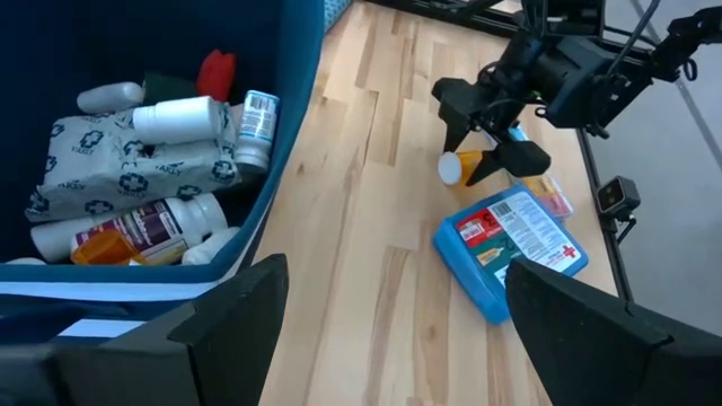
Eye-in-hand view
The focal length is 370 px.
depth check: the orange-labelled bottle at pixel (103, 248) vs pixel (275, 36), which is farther Pixel (275, 36) is further away.
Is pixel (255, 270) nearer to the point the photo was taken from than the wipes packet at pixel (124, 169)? Yes
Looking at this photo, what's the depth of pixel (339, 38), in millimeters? I'd say 671 mm.
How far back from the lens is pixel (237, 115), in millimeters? It's 433 mm away.
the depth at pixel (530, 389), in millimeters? Looks like 397 mm.
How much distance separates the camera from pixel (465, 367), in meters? 0.40 m.
